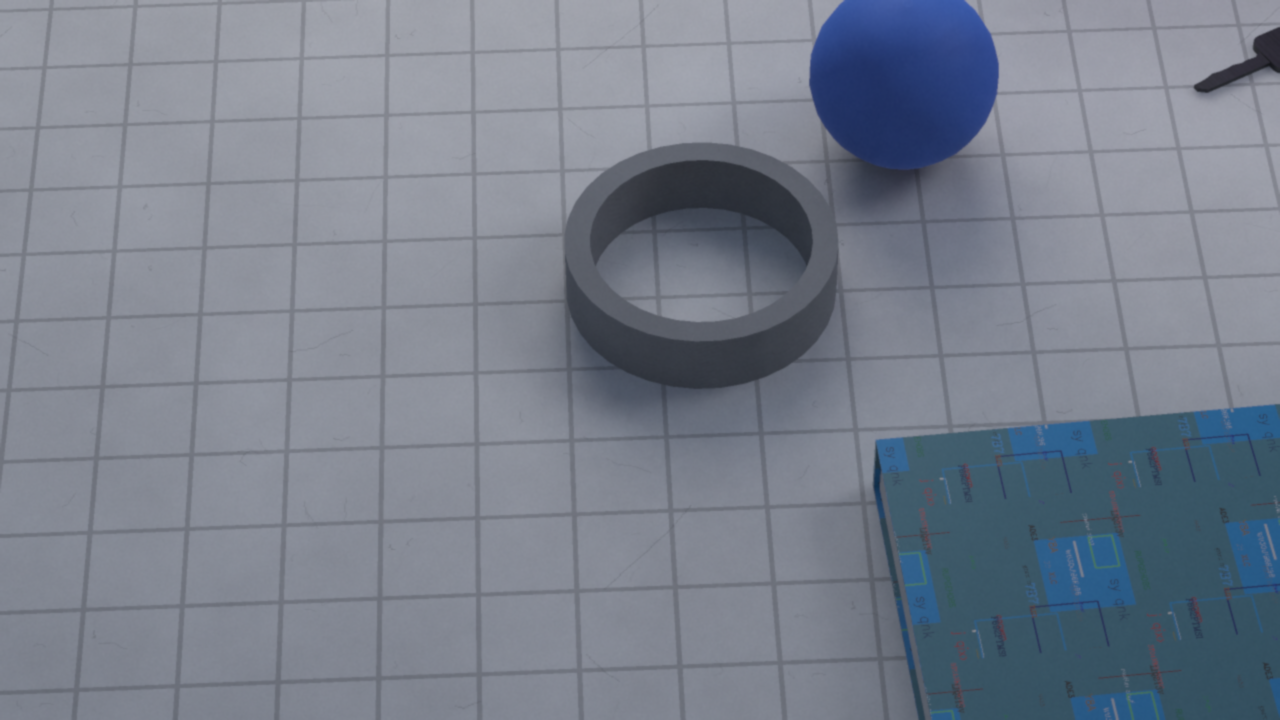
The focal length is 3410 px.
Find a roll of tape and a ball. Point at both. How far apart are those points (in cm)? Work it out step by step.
Roll of tape: at (710, 341), depth ≈ 113.0 cm
Ball: at (904, 79), depth ≈ 116.7 cm
Difference in the image plane ≈ 11.2 cm
Depth difference = 116.7 - 113.0 = 3.7 cm
Straight-line distance = sqrt(difference in the image plane^2 + depth difference^2) = sqrt(11.2^2 + 3.7^2) = 11.8 cm
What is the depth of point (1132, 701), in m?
1.03
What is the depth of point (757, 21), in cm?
126.7
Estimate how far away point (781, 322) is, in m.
1.14
